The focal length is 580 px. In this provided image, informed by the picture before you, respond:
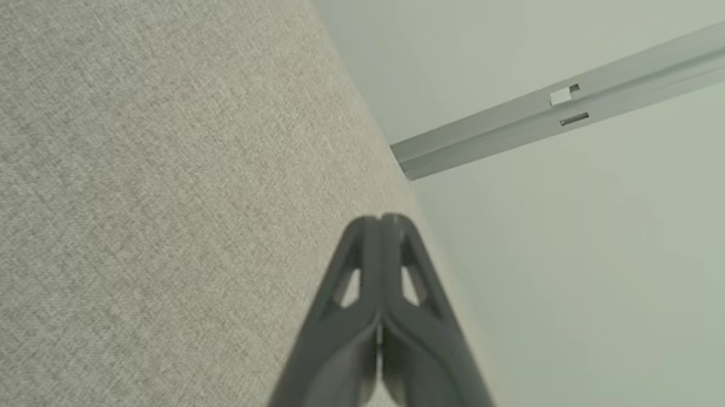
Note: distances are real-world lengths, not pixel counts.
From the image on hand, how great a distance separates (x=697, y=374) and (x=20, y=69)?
38.42 inches

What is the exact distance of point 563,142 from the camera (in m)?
0.737

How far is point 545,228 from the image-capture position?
2.661ft

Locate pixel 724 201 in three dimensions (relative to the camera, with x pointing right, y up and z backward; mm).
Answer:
(453, 2, -715)

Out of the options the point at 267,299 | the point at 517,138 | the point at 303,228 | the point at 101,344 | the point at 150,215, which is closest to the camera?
the point at 101,344

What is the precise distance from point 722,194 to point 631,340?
0.274m

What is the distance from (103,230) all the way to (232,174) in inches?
2.85

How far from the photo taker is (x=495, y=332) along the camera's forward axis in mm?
939

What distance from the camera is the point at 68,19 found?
7.62 inches

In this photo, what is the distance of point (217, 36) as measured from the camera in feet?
0.881

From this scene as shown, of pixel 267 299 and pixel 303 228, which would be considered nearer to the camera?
pixel 267 299

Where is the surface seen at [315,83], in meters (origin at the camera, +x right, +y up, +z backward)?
(-0.028, 0.073, -0.355)

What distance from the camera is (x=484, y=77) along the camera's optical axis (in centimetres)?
71.8

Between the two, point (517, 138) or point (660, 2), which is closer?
point (660, 2)

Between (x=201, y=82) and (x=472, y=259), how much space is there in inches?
27.12

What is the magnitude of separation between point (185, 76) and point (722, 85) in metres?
0.631

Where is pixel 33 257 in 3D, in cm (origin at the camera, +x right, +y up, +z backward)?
(-9.2, -1.5, -16.0)

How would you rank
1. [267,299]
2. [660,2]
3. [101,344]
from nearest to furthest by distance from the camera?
[101,344] < [267,299] < [660,2]

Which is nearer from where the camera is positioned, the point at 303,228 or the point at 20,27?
the point at 20,27

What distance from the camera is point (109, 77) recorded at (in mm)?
202

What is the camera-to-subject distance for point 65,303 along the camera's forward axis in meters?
0.164

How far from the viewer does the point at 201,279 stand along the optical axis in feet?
0.695

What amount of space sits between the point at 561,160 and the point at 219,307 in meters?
0.626
